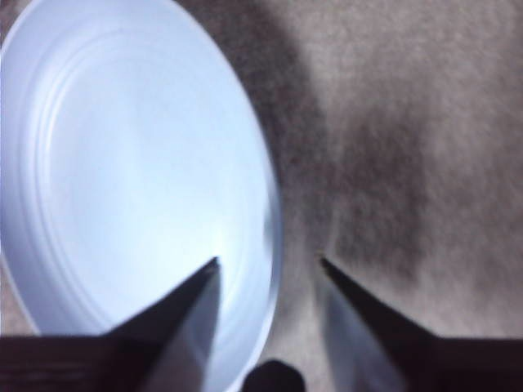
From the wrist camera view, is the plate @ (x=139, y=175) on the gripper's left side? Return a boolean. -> true
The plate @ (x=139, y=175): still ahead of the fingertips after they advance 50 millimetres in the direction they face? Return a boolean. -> true
